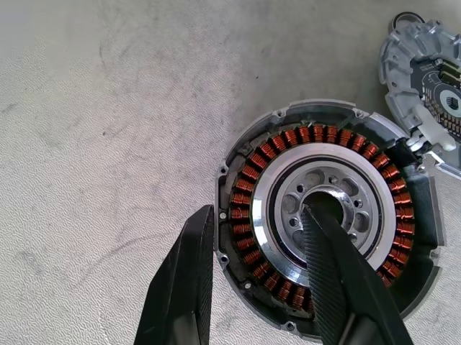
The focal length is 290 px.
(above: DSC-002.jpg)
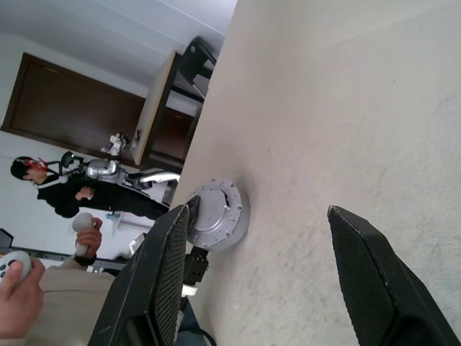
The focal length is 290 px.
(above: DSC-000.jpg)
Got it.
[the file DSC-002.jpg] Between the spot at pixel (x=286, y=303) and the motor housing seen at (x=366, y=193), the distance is 5 cm.
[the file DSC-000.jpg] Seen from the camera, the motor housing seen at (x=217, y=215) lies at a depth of 35 cm.
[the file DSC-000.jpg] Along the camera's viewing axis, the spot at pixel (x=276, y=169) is 34 cm out.
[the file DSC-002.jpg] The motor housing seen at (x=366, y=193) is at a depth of 10 cm.
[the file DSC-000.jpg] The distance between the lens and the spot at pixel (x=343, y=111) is 26 cm.
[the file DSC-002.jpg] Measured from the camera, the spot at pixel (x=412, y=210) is 11 cm away.
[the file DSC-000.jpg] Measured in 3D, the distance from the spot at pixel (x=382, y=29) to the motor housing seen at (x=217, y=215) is 25 cm.
